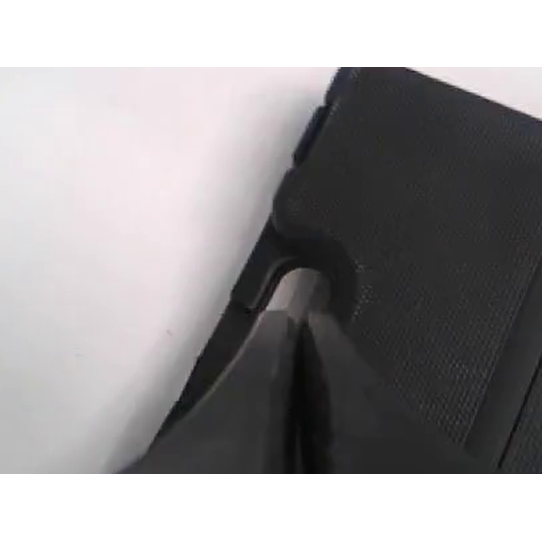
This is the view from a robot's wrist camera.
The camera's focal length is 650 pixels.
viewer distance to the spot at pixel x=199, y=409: 8.5cm
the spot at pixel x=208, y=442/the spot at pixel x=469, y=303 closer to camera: the spot at pixel x=208, y=442
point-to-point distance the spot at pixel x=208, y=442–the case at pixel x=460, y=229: 17.3cm
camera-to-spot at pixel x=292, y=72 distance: 29.8cm
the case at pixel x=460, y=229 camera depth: 22.9cm
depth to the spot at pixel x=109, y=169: 30.2cm
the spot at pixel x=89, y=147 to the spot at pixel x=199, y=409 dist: 24.3cm
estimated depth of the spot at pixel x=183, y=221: 29.7cm
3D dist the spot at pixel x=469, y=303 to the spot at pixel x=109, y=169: 17.2cm
